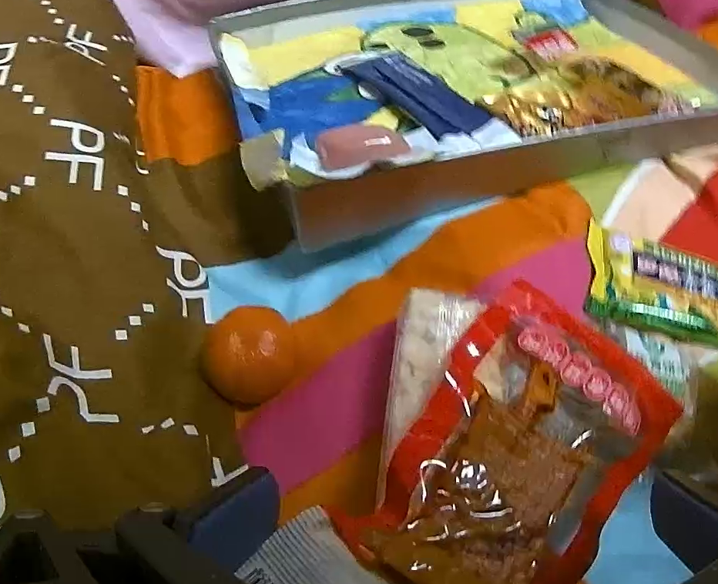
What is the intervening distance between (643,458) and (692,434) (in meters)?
0.054

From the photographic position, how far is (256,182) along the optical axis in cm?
22.9

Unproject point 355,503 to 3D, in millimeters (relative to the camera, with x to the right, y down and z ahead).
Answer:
(-2, 65, 170)

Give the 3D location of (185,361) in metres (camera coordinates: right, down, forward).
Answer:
(-0.066, 0.025, 0.211)

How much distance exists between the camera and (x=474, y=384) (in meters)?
0.162

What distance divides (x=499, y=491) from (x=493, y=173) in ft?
0.539

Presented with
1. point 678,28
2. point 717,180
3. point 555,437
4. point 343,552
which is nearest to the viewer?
point 343,552

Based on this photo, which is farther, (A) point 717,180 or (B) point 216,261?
(A) point 717,180

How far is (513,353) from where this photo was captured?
0.572ft

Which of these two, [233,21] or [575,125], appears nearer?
[575,125]

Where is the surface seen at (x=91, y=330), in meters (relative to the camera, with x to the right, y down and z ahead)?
(-0.096, 0.012, 0.190)

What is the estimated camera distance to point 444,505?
0.133 m

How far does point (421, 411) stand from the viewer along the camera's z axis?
15.4 cm

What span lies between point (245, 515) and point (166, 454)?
0.057 metres

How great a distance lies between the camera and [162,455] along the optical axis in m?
0.165

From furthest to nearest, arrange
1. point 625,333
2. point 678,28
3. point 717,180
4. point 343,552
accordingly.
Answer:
1. point 678,28
2. point 717,180
3. point 625,333
4. point 343,552

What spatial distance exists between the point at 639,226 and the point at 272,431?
0.207 m

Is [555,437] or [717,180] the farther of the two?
[717,180]

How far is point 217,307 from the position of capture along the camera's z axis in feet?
0.791

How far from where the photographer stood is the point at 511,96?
1.020ft

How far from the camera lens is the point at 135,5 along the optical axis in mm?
367

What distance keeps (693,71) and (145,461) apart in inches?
17.93

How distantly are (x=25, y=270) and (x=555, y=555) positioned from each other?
0.193 metres
